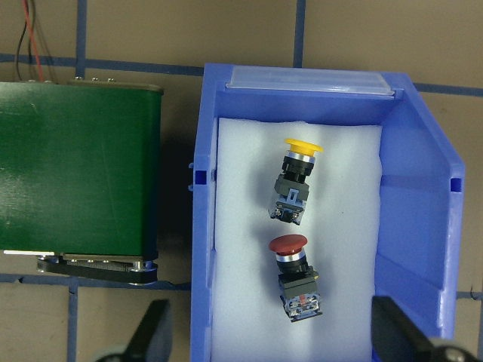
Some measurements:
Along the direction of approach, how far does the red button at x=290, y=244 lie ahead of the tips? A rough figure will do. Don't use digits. eighteen centimetres
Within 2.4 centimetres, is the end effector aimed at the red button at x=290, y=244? nope
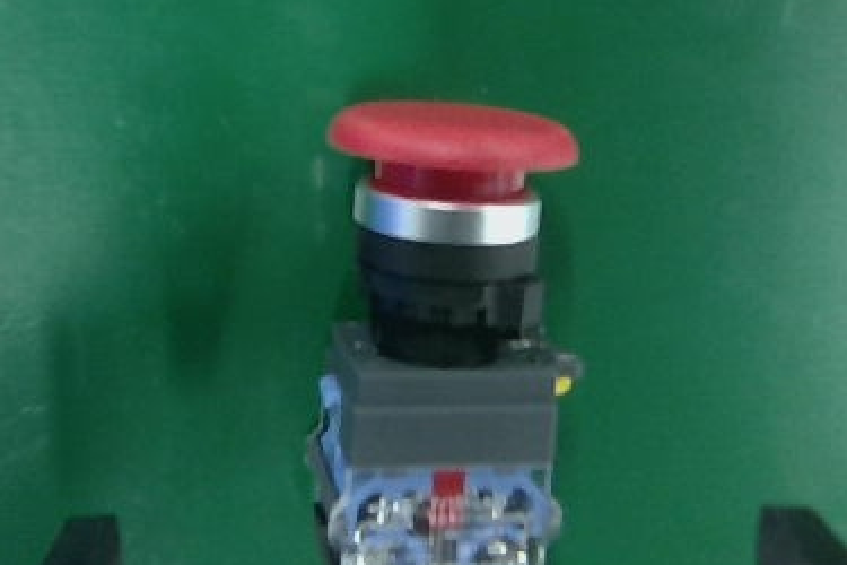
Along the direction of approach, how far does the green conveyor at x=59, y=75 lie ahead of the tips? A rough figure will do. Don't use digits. two centimetres
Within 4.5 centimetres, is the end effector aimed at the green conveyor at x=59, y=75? nope
